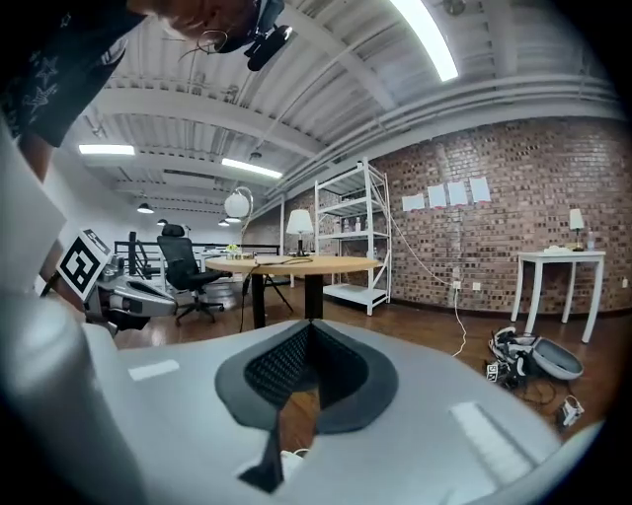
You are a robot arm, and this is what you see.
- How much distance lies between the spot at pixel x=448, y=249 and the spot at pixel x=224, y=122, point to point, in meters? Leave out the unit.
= 3.064
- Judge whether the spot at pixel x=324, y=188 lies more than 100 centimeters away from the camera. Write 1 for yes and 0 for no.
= 1
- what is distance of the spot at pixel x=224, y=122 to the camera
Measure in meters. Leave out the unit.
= 1.371
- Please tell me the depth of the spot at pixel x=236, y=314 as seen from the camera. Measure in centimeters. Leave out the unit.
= 144.3
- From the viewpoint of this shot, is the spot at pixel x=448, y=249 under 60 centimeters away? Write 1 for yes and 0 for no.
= 0
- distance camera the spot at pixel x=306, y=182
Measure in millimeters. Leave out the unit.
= 3232
